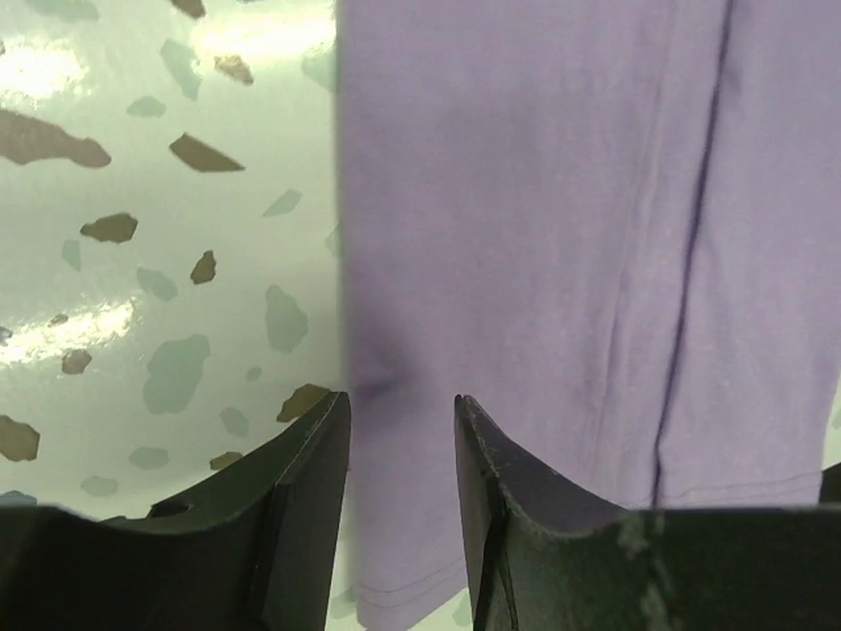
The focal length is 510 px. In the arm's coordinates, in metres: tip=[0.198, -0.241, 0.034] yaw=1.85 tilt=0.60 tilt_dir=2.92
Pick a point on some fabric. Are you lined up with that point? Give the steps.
Fabric: at (591, 226)
Spot straight below the gripper: (376, 365)
Gap right in the image: about 0.082 m
Gap up in the image: about 0.044 m
Image right, in the arm's axes = (cos(yaw), sin(yaw)) = (cos(1.85), sin(1.85)) = (-0.276, 0.961)
Image up, in the arm's axes = (-sin(yaw), cos(yaw)) = (-0.961, -0.276)
Move = gap right * image right + gap up * image up = 0.082 * (-0.276, 0.961) + 0.044 * (-0.961, -0.276) = (-0.065, 0.067) m
Target = tip + move = (0.198, -0.241) + (-0.065, 0.067) = (0.133, -0.174) m
Distance to move = sqrt((-0.065)^2 + 0.067^2) = 0.093 m
Lined up (within 0.02 m)? 0.093 >= 0.02, so no
